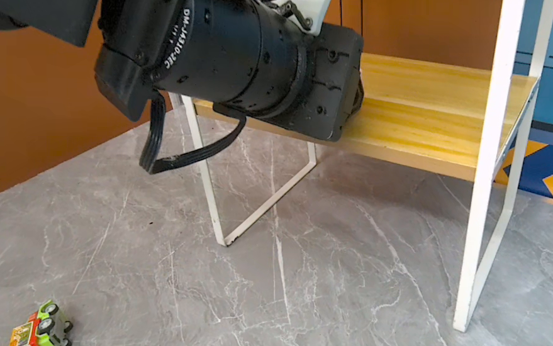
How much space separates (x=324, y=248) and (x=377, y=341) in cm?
14.1

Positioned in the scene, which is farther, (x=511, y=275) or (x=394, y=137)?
(x=511, y=275)

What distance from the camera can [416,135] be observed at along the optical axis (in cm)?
33.3

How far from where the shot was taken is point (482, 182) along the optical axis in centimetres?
27.9

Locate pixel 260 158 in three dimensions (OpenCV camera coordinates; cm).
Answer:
(-1.9, -1.6, 68.0)

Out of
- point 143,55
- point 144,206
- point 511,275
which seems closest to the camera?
point 143,55

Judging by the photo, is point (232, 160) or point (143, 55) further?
point (232, 160)

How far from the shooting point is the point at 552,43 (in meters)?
0.475

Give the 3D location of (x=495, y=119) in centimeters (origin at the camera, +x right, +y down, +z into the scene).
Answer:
(14.1, -3.2, 26.0)

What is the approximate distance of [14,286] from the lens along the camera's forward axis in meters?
0.505

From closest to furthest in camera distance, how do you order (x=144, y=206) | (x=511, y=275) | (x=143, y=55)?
(x=143, y=55) < (x=511, y=275) < (x=144, y=206)

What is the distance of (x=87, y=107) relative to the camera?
2.673ft

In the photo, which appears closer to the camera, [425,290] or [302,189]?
[425,290]

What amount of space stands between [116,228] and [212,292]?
18.6cm

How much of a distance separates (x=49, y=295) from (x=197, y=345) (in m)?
0.188

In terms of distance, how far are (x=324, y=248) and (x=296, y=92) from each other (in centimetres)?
25.5

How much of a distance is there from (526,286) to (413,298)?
120 millimetres

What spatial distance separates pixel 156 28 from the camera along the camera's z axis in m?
0.200

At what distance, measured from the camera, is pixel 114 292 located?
476mm

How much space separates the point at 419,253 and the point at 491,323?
0.375 ft

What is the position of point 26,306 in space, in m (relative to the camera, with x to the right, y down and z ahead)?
(-0.252, 0.133, 0.477)

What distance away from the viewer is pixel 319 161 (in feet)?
2.131

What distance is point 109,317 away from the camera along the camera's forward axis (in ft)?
1.463
